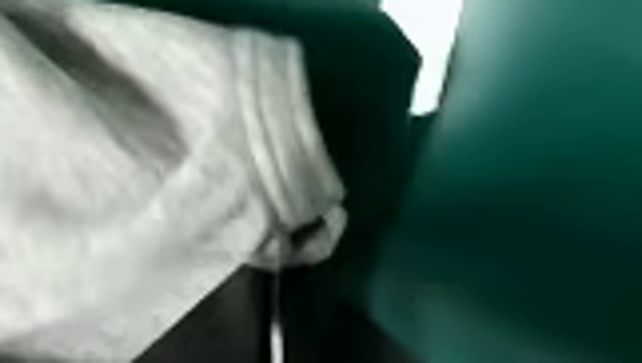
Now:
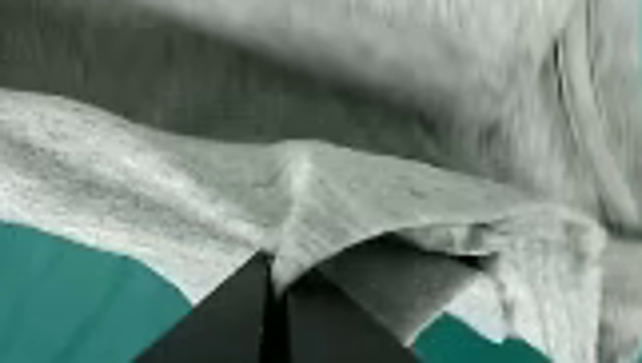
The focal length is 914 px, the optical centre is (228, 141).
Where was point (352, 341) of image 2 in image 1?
on the gripper
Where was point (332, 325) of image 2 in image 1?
on the gripper
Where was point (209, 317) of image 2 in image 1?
on the gripper
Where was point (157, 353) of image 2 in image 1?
on the gripper
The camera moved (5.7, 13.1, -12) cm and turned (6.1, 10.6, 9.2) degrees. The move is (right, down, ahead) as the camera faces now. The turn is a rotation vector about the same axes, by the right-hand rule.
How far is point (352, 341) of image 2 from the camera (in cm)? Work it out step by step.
Match in image 1: it moves with the camera, so can't triangulate
Estimated depth ≈ 12.7 cm
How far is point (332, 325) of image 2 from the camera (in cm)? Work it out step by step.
Match in image 1: it moves with the camera, so can't triangulate
Estimated depth ≈ 13.3 cm
